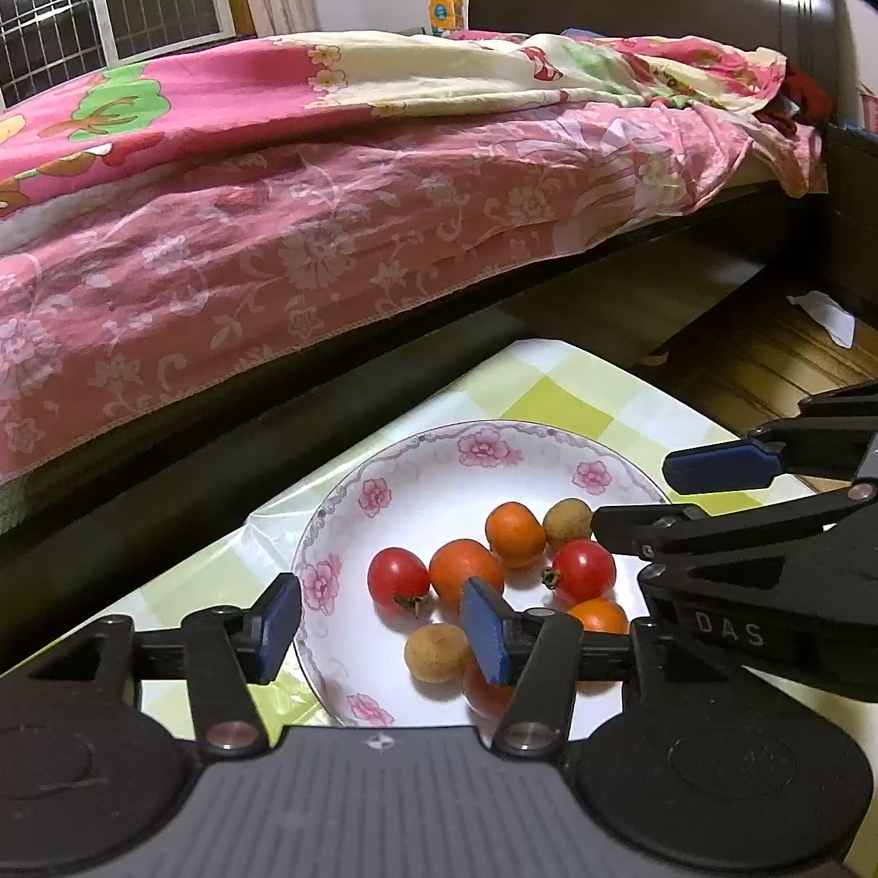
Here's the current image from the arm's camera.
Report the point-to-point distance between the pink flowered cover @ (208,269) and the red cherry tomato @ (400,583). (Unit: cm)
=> about 17.3 centimetres
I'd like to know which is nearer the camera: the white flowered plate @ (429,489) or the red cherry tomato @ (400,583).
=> the red cherry tomato
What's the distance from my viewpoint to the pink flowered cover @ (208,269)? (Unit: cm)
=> about 22.2 centimetres
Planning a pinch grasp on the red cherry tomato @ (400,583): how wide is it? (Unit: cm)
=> about 2.8 centimetres
